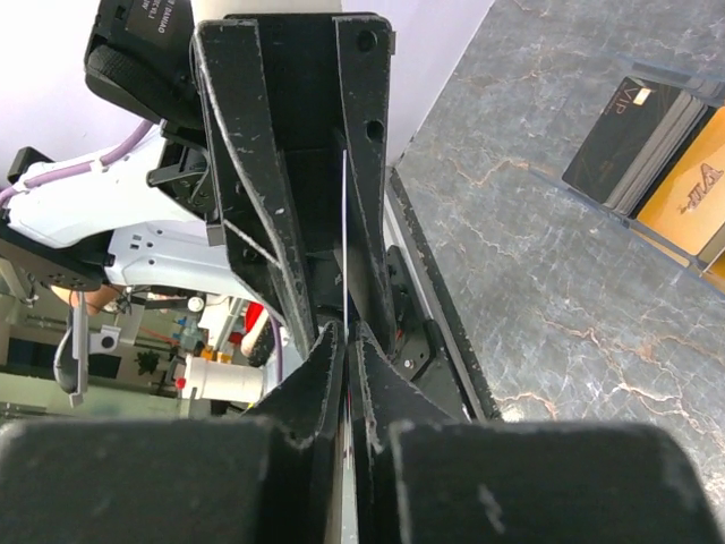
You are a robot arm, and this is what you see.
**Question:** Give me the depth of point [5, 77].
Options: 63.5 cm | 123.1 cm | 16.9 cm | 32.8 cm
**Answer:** 63.5 cm

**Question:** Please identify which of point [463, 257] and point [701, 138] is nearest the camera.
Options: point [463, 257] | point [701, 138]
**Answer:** point [701, 138]

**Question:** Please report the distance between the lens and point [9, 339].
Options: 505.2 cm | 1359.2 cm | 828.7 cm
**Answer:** 505.2 cm

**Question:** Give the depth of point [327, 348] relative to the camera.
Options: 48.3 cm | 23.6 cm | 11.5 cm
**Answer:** 11.5 cm

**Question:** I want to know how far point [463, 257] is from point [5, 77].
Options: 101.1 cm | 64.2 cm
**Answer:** 64.2 cm

